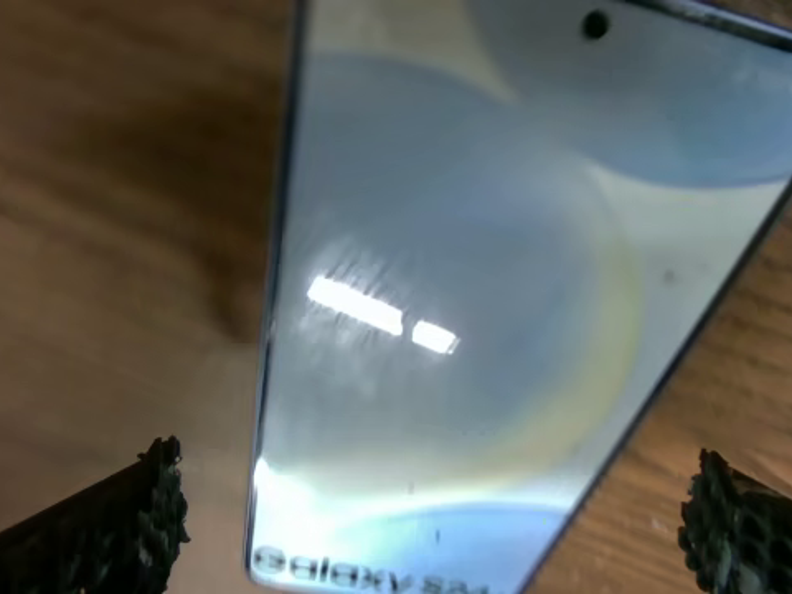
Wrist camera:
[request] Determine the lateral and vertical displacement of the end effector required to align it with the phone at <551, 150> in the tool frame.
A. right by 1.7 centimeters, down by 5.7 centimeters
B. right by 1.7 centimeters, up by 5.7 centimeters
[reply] B. right by 1.7 centimeters, up by 5.7 centimeters
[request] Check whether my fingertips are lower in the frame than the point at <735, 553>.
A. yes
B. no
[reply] B. no
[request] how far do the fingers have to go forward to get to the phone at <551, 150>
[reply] 0.7 centimeters
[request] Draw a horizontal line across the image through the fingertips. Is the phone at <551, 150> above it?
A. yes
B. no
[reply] A. yes
